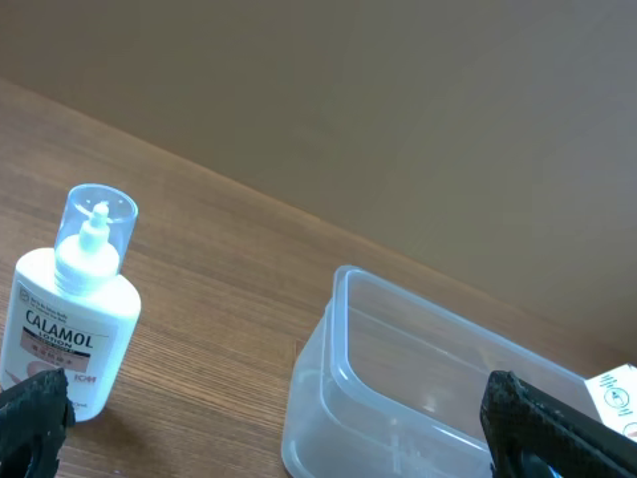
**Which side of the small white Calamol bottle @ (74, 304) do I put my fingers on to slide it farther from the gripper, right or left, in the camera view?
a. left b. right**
b. right

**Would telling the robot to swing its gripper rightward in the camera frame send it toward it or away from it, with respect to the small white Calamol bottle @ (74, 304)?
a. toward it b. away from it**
b. away from it

